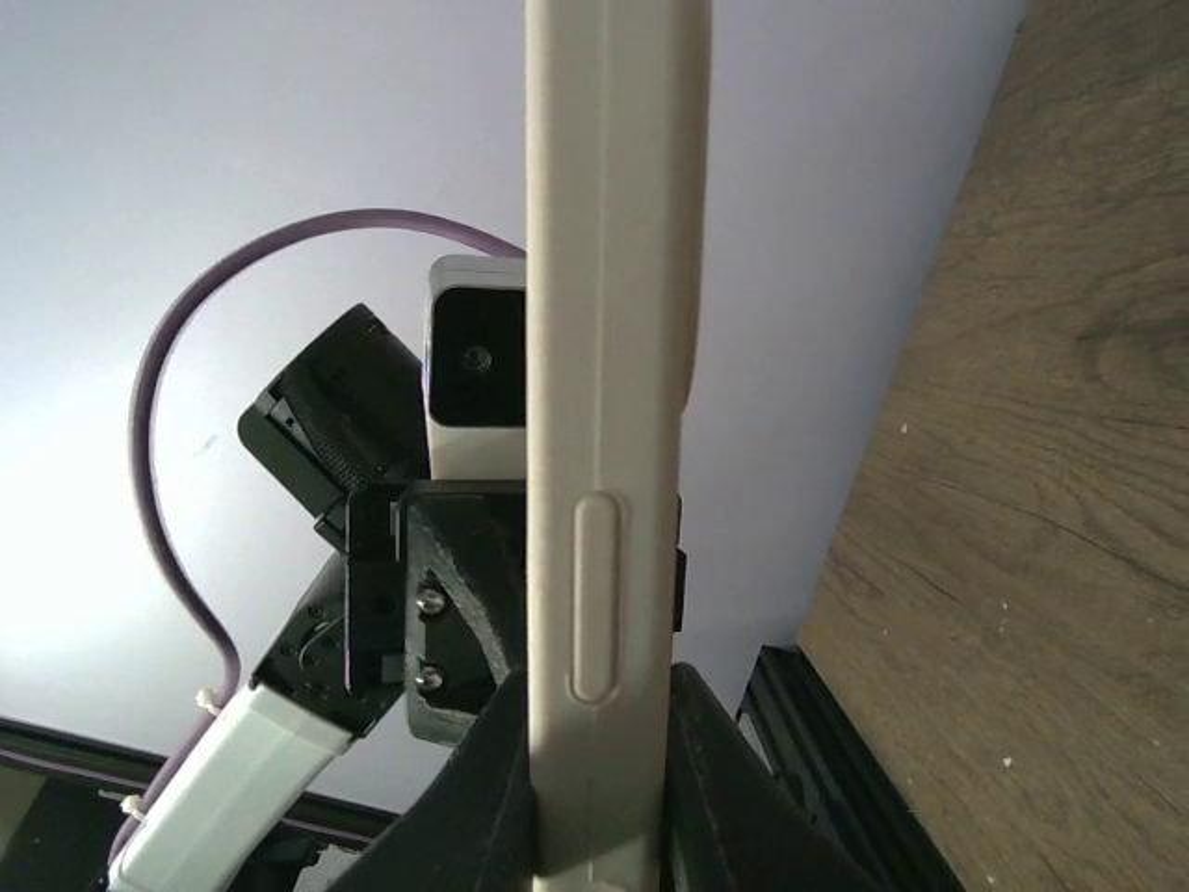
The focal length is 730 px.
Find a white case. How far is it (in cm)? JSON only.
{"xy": [617, 69], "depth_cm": 5.6}
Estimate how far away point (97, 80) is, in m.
0.582
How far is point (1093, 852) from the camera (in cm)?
29.7
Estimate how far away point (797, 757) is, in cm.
57.2
